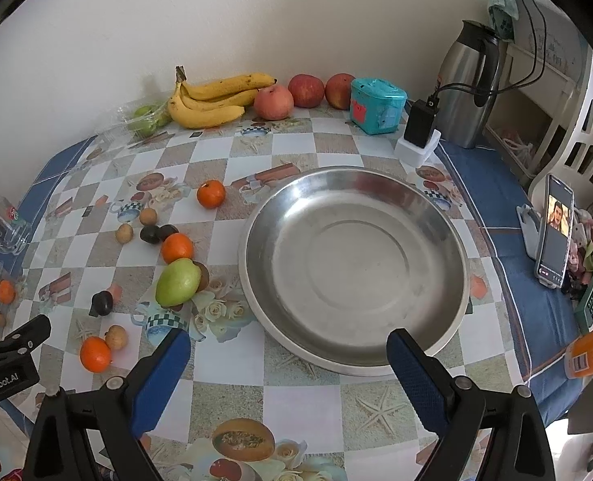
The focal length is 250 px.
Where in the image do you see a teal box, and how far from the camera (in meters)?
(377, 104), 0.345 meters

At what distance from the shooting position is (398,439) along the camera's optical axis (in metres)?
0.150

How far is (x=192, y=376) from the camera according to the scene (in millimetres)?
190

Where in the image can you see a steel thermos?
(467, 88)

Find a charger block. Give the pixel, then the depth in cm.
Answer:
[420, 139], 32.4 cm

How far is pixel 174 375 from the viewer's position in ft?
0.266

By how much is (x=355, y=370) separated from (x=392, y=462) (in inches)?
4.03

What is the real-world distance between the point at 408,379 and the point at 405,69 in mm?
626

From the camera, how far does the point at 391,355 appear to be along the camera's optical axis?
0.097 m

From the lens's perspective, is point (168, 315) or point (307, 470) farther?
point (168, 315)

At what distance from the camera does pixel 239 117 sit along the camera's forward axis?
420 millimetres

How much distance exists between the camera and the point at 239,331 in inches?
8.50

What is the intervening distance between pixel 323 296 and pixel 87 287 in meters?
0.301

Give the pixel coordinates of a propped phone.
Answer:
(554, 230)

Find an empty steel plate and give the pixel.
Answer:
(355, 267)

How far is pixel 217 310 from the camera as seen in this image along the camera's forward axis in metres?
0.228

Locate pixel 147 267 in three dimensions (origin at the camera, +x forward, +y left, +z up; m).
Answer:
(0.257, 0.176, -0.030)

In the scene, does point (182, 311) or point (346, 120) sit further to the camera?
point (346, 120)

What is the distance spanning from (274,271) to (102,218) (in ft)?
0.981

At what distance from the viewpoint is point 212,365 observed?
19.7 centimetres

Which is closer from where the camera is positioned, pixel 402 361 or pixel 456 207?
pixel 402 361

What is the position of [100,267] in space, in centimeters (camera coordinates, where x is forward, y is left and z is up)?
(25.7, 26.2, -3.0)
